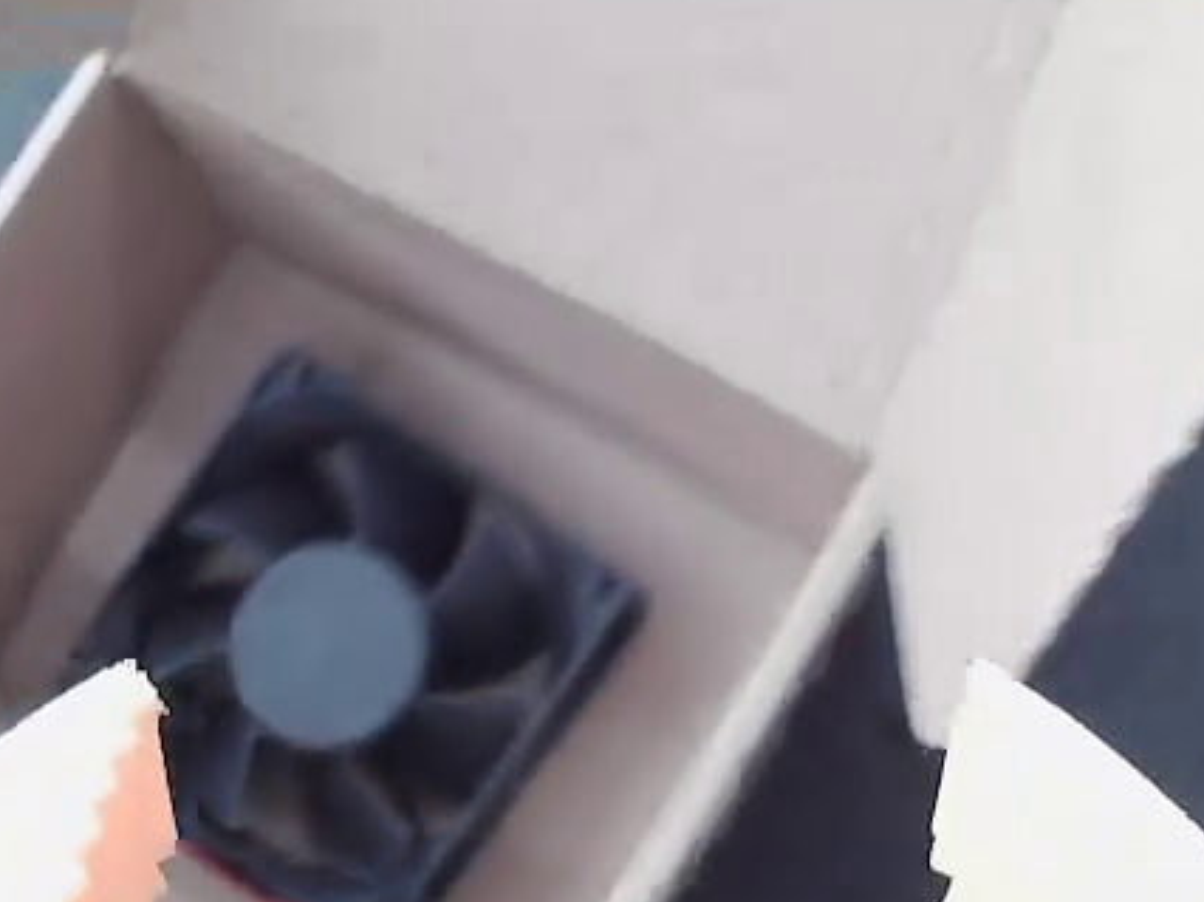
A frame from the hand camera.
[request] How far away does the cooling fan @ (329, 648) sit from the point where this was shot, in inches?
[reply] Depth: 12.1 inches.
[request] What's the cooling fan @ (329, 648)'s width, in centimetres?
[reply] Close to 9.1 centimetres.
